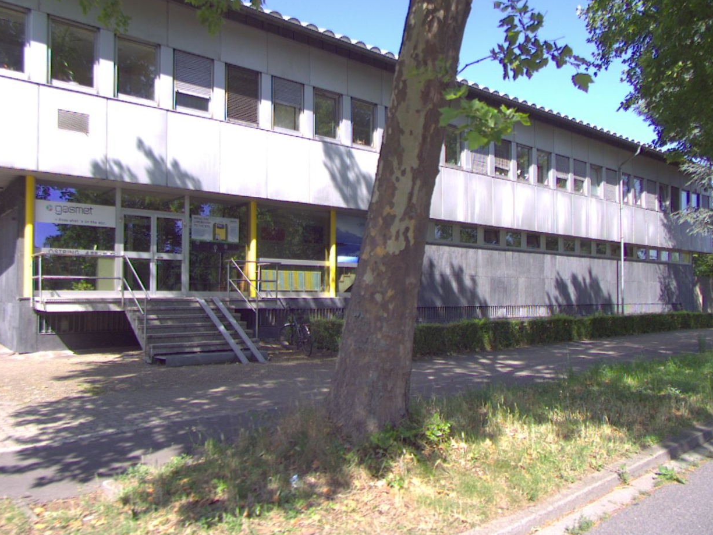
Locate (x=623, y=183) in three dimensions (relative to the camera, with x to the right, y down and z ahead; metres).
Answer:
(13.15, -3.99, 30.20)

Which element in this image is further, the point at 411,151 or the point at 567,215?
the point at 567,215

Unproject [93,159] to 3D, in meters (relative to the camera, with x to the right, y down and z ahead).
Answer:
(-6.08, -2.41, 12.95)

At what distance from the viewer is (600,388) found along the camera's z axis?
8372 mm

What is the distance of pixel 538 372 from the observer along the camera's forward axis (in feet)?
36.3

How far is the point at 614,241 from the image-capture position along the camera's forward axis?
30.5m

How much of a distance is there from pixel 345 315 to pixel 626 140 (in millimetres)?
19984

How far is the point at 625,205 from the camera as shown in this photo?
98.5 feet

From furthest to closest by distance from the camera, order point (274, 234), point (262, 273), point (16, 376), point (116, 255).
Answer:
point (274, 234), point (262, 273), point (116, 255), point (16, 376)

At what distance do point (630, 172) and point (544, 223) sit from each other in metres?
8.70

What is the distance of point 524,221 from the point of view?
80.1 feet

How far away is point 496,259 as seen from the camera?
23970mm

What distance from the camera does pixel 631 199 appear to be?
101 feet

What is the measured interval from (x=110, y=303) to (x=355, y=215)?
916cm

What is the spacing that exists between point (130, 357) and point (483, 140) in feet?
35.7

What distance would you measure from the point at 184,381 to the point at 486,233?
16.7 metres

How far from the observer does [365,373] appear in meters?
10.5

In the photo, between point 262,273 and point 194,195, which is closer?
point 194,195

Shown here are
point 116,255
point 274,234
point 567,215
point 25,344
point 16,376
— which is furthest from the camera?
point 567,215

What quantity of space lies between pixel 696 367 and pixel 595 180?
20.1m

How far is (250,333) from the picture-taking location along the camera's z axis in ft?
43.2

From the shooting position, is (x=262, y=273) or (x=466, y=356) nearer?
(x=466, y=356)

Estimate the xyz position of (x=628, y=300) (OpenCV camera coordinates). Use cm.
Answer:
(1400, 164, 3136)
